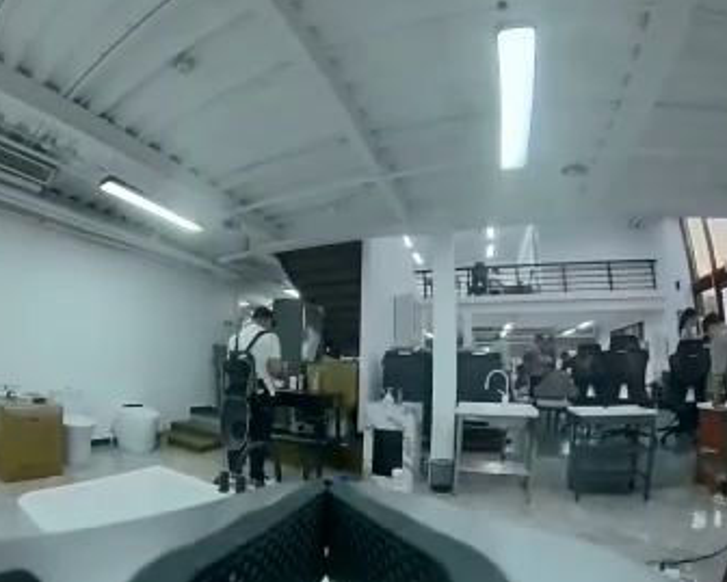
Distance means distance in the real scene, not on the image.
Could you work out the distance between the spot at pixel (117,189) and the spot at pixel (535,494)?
15.1 feet
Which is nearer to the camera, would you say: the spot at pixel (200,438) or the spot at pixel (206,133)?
The spot at pixel (206,133)
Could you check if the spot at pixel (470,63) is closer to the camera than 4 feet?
No
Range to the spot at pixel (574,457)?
8.7 feet
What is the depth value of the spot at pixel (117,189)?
7.6 feet
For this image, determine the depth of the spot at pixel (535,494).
8.2 feet
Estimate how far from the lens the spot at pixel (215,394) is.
14.5 feet
